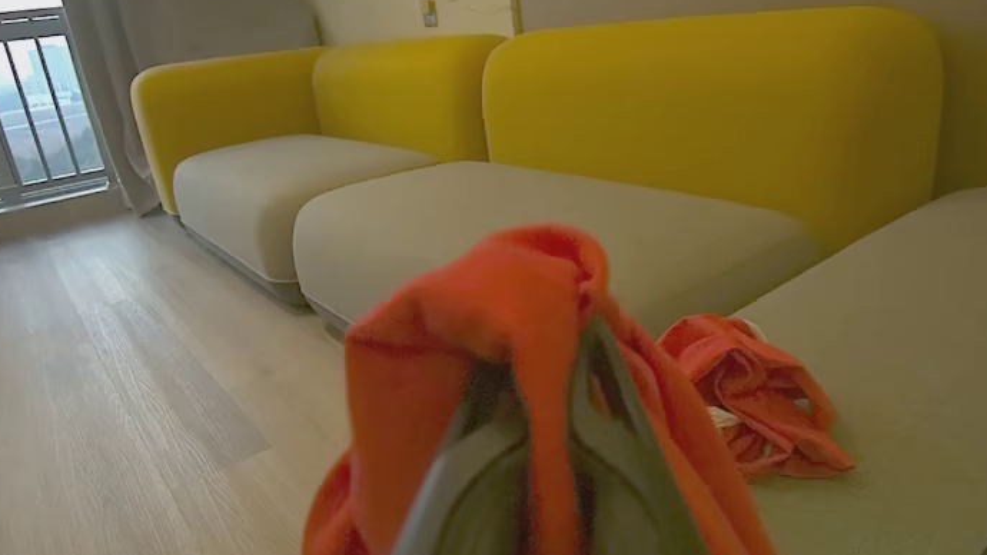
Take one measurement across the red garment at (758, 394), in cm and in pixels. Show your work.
Physical size: about 14.6 cm
Opposite edges: (707, 314), (811, 477)
Size in the image = sqrt((811 - 707)^2 + (477 - 314)^2) = 193 px
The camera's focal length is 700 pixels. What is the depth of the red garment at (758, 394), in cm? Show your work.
Distance = focal length * physical size / size in the image = 700 * 14.6 / 193 = 53.0 cm
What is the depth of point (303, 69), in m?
2.824
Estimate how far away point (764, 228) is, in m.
1.158
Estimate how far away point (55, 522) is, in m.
1.165
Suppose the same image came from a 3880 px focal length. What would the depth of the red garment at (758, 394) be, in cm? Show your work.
Distance = focal length * physical size / size in the image = 3880 * 14.6 / 193 = 293.5 cm
